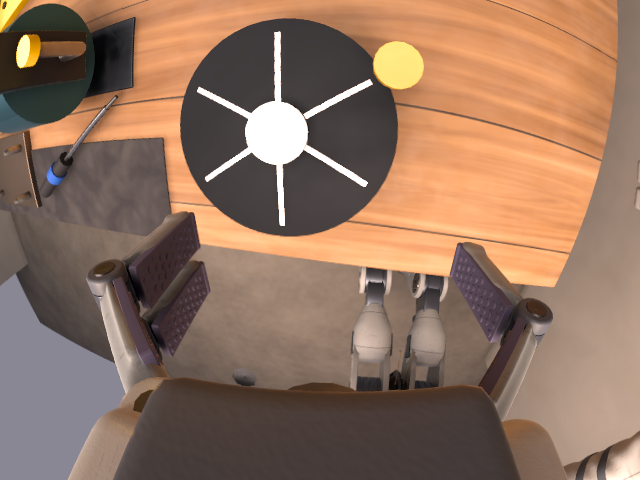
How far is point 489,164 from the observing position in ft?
0.929

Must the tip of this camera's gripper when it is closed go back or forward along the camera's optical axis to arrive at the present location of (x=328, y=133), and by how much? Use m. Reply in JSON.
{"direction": "forward", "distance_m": 0.075}

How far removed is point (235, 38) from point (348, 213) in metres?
0.168

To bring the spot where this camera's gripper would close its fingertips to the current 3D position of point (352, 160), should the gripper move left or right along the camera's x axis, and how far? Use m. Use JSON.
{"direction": "right", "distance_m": 0.021}

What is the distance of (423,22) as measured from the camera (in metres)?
0.226

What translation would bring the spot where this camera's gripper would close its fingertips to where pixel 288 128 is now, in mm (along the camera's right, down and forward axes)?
(-27, -89, 70)

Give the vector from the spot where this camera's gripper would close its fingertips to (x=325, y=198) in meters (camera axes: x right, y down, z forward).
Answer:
(0.001, -0.041, 0.100)

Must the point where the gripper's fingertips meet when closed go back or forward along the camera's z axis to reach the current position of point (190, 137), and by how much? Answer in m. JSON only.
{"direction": "forward", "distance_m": 0.090}

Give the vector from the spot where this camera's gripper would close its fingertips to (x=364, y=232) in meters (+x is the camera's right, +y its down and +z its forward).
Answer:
(0.049, -0.017, 0.212)

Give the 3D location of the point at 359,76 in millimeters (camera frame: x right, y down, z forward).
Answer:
(28, -116, 185)

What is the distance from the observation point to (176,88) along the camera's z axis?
29.0 centimetres

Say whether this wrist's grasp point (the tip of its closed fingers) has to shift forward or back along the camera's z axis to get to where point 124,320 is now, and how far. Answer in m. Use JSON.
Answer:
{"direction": "back", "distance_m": 0.072}

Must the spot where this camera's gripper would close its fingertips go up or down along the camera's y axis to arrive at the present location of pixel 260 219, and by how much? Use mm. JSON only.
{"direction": "up", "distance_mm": 26}

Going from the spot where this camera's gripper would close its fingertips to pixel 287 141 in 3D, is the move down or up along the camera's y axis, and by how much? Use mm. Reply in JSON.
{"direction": "up", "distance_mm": 81}

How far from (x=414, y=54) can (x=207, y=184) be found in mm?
193

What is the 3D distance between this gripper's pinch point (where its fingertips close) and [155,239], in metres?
0.074

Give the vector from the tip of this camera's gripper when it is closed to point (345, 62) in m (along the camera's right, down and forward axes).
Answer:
(0.015, -0.134, 0.049)

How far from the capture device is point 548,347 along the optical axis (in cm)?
91.4

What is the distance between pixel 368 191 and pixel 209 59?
0.167 m

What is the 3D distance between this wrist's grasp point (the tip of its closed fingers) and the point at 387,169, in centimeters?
11.3
